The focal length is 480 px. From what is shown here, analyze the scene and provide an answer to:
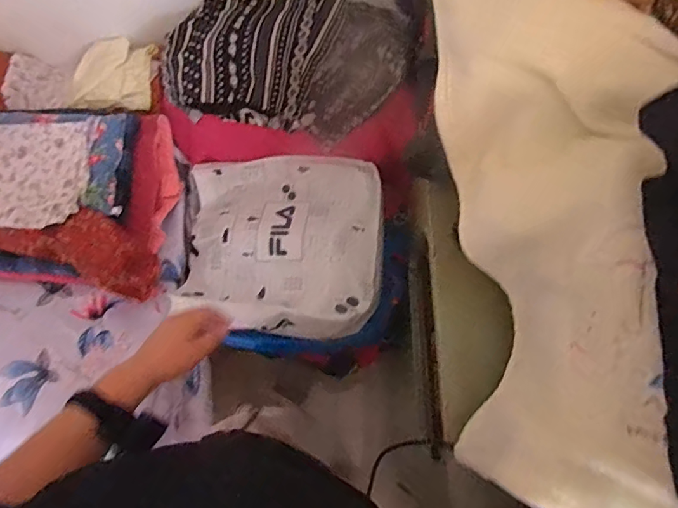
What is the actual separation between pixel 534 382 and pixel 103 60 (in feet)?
3.54

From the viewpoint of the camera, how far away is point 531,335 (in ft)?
1.89

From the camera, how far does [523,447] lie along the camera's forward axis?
1.631 feet

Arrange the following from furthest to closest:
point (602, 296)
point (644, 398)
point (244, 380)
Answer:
point (244, 380) > point (602, 296) > point (644, 398)

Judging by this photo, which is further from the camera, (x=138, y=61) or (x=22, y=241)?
(x=138, y=61)

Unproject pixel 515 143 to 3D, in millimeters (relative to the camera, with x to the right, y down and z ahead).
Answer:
(195, -125, 544)

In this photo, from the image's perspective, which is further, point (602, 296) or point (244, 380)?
point (244, 380)

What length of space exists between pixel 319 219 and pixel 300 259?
0.09 meters

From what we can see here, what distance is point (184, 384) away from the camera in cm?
110.1

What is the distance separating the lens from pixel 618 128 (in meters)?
0.48

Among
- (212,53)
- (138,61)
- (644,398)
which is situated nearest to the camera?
(644,398)

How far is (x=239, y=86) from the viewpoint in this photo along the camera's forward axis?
875mm

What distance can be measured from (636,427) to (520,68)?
0.36 meters

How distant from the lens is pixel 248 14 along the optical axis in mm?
911

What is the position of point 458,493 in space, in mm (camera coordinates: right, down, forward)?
(148, 300, 638)

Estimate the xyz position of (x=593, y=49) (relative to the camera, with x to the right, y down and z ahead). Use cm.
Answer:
(25.4, -20.6, 48.9)

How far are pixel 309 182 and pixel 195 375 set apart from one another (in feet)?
1.76

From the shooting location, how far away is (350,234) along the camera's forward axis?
0.92 meters

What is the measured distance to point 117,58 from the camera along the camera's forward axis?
104.6 centimetres

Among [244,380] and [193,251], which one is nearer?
[193,251]

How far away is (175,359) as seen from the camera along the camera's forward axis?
0.55m

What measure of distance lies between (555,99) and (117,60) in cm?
95.1

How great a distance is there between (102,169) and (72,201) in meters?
0.08
